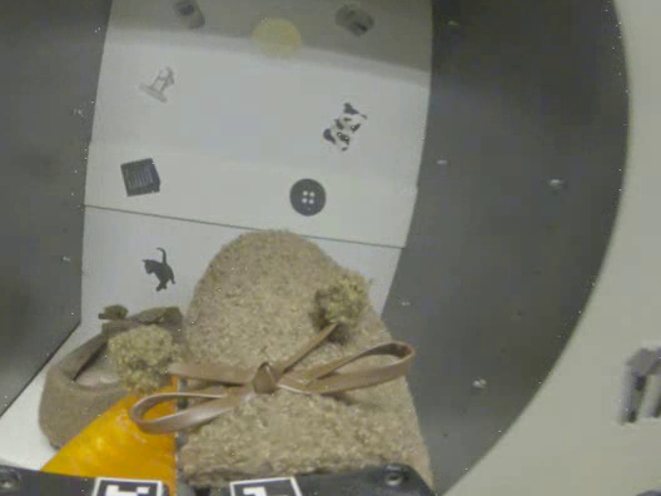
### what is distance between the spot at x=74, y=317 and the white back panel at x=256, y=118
31.7cm

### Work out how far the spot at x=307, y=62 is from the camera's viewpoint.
38.3cm

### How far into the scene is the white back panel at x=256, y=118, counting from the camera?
38.6cm

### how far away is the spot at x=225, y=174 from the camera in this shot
39.3cm

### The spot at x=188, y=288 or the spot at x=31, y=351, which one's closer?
the spot at x=31, y=351

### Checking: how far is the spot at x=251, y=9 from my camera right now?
35.5cm

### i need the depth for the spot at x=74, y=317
38.1cm

